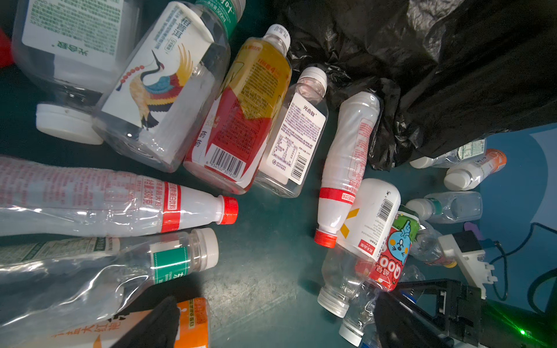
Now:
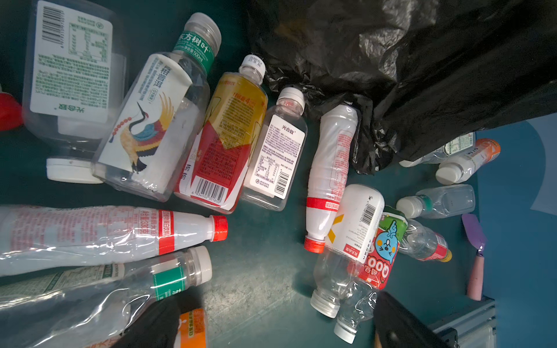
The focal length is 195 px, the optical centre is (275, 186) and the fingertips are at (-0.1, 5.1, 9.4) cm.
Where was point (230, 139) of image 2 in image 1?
[251, 108]
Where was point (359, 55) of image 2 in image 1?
[404, 27]
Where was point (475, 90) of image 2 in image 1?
[523, 77]
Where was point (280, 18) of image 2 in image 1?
out of view
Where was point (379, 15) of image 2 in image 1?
out of view
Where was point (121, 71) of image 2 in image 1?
[133, 21]
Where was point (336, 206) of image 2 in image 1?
[352, 199]
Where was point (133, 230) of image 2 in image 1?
[135, 198]
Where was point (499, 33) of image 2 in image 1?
out of view
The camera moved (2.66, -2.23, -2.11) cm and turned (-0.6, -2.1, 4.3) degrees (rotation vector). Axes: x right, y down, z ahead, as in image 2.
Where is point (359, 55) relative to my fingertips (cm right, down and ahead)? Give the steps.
In image 1: (404, 27)
Lens distortion: small
Corrected for the turn = (404, 27) rotated by (0.6, 2.1, -4.3) degrees = (403, 10)
Parallax in y = 10 - 55 = -45 px
Pixels from centre = 10 - 186 = -176 px
Depth = (focal length × move down - pixels from centre × move ahead) / parallax = (195 × (-2.23) - (-176) × (-2.11)) / (-45) = (-434.85 - 371.36) / (-45) = -806.21 / (-45) = 17.9 cm
Right of the camera ≈ 7.7 cm
Down from the camera ≈ -11.3 cm
Offset = (right, down, depth) - fingertips = (7.7, -11.3, 17.9) - (-0.1, 5.1, 9.4) = (7.8, -16.4, 8.5) cm
Is that point where the fingertips would close? no
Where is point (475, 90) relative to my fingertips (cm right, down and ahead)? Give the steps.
In image 1: (523, 77)
Lens distortion: small
Corrected for the turn = (523, 77) rotated by (0.6, 2.1, -4.3) degrees = (535, 49)
Parallax in x = 535 - 475 = 60 px
Pixels from centre = 535 - 275 = 260 px
Depth = (focal length × move right - pixels from centre × move ahead) / parallax = (195 × 2.66 - 260 × (-2.11)) / 60 = (518.7 - (-548.6)) / 60 = 1067.3 / 60 = 17.8 cm
Right of the camera ≈ 18.4 cm
Down from the camera ≈ -8.3 cm
Offset = (right, down, depth) - fingertips = (18.4, -8.3, 17.8) - (-0.1, 5.1, 9.4) = (18.5, -13.4, 8.4) cm
Is that point where the fingertips would close? no
